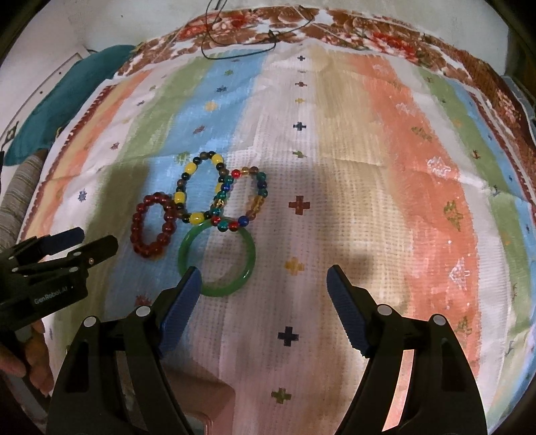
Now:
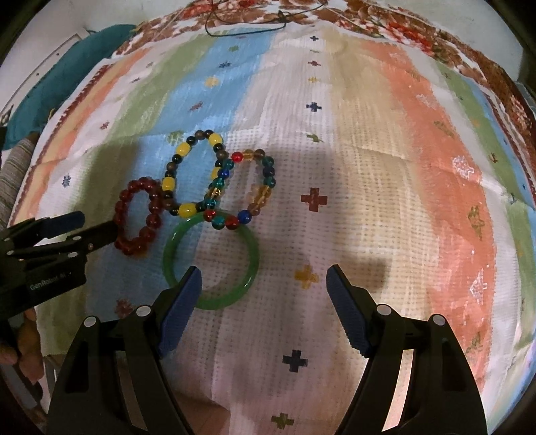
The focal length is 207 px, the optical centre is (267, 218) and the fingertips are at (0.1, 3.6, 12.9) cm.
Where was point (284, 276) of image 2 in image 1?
[276, 267]
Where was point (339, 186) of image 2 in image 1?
[319, 193]
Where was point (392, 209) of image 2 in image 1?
[365, 208]
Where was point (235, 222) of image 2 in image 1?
[236, 225]
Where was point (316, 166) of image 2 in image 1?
[300, 178]
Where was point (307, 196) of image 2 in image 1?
[293, 202]
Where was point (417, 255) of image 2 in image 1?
[391, 246]
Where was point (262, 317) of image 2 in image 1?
[259, 301]
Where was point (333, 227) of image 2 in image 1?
[315, 225]
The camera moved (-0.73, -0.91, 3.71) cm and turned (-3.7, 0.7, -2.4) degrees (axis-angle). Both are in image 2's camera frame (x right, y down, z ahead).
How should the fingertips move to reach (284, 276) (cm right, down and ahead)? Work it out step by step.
Same point in image 1: (276, 267)
Lens distortion: small
With the camera's turn undone = (276, 267) rotated by (3.7, -0.7, 2.4) degrees = (272, 253)
Disparity in y = 253 - 276 = -23 px
Pixels from centre = 253 - 218 = 35 px
Depth = (focal length * move down - pixels from centre * move ahead) / disparity = (207 * (-0.91) - 35 * 3.71) / (-23) = (-188.37 - 129.85) / (-23) = -318.22 / (-23) = 13.8 cm
Right of the camera = (x - centre x) * depth / focal length = (284 - 267) * 13.8 / 207 = 1.1 cm
Down from the camera = (y - centre y) * depth / focal length = (276 - 218) * 13.8 / 207 = 3.9 cm
From the fingertips = (right, down, depth) - fingertips = (1.1, 3.9, 13.8) - (0.1, 3.6, 12.9) = (1.0, 0.3, 0.9) cm
If I closed now, would that point be between the fingertips? maybe
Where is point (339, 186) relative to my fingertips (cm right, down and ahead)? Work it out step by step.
Same point in image 1: (319, 193)
Lens distortion: too large to triangulate
Depth by eye: about 15.4 cm
Right of the camera: about 5.7 cm
Down from the camera: about -2.6 cm
From the fingertips = (right, down, depth) - fingertips = (5.7, -2.6, 15.4) - (0.1, 3.6, 12.9) = (5.6, -6.2, 2.5) cm
If I closed now, would that point be between the fingertips? no
